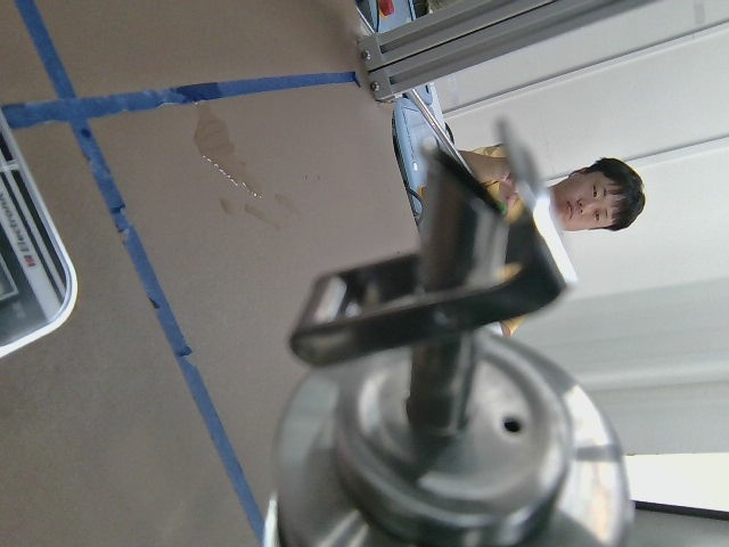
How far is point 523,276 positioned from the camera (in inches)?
4.69

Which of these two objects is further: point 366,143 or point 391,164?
point 391,164

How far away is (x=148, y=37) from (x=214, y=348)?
17.6cm

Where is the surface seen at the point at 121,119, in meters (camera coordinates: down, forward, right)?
(-0.077, 0.264, -0.123)

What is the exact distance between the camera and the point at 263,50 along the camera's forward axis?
0.393 m

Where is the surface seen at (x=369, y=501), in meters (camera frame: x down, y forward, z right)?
(0.060, 0.138, 0.001)

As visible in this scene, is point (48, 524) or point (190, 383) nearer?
point (48, 524)

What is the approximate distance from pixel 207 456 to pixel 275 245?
0.479 feet

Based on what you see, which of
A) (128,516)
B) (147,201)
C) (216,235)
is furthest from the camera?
(216,235)

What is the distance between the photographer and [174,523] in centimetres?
25.0

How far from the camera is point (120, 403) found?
235mm

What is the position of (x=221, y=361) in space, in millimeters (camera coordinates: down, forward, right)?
(51, 297, -81)

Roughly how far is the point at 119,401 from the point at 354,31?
456 mm

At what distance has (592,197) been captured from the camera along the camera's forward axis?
1.476m

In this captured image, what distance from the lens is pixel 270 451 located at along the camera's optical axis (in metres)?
0.322

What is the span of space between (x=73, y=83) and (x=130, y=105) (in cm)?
3.1

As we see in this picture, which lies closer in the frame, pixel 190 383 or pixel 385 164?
pixel 190 383

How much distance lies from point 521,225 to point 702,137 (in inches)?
95.55

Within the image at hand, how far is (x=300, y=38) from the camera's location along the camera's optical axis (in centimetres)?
44.9

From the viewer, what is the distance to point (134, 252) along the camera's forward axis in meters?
0.256

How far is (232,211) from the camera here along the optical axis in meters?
0.330

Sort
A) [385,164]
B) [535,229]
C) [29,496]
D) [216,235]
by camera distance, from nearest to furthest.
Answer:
[535,229]
[29,496]
[216,235]
[385,164]

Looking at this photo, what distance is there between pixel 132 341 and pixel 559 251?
0.664ft
